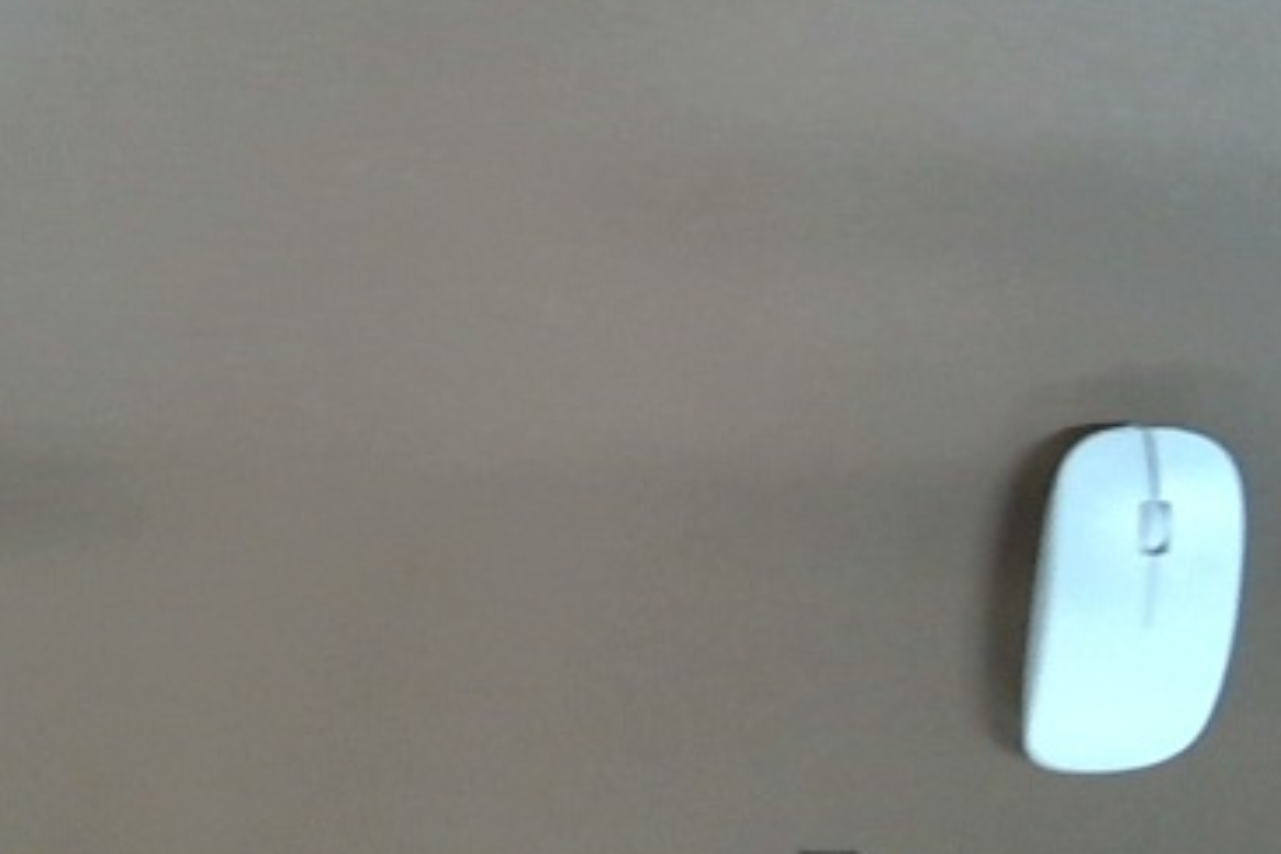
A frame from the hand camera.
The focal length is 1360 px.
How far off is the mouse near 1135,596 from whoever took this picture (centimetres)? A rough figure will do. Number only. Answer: 40
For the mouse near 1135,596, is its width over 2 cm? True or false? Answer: True
